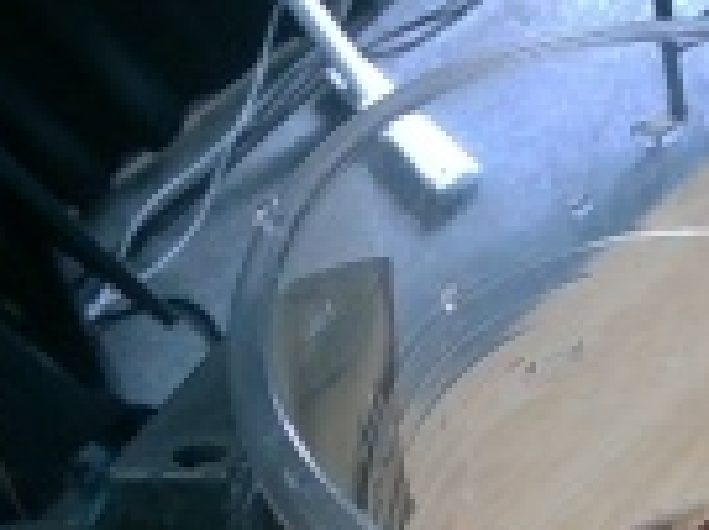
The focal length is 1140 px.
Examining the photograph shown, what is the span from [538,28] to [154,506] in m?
1.840

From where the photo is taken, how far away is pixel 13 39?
6.849 ft

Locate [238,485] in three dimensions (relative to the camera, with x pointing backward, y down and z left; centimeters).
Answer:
(-7.7, 1.4, 0.7)

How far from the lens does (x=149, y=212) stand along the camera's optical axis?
7.053 feet

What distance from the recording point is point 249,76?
2213 millimetres

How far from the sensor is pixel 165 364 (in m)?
1.798

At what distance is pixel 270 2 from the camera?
2185 millimetres

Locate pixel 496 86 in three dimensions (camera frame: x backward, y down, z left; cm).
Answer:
(-10.1, -1.6, -1.3)

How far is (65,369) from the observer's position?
1.612 m

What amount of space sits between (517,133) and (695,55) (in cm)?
1.8

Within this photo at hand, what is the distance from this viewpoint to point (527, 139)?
0.346 ft

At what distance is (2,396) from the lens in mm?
1463

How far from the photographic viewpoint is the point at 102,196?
2.257 m

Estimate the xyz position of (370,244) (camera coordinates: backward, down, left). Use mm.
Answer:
(-97, -2, -2)
